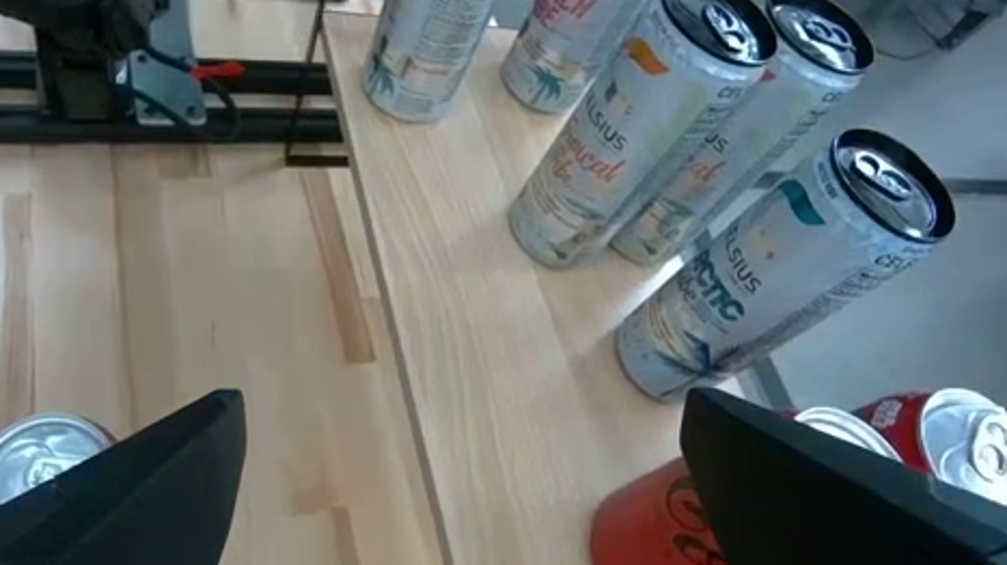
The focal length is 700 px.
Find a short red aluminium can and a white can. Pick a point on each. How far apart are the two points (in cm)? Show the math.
Short red aluminium can: pixel (958, 438), depth ≈ 24.8 cm
White can: pixel (699, 48), depth ≈ 27.2 cm
Offset across the image ≈ 17.0 cm
Depth offset = 27.2 - 24.8 = 2.4 cm
Total distance = √(offset across the image² + depth offset²) = √(17.0² + 2.4²) = 17.2 cm
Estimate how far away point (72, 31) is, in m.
0.429
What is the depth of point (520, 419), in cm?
34.4
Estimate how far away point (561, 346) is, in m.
0.373
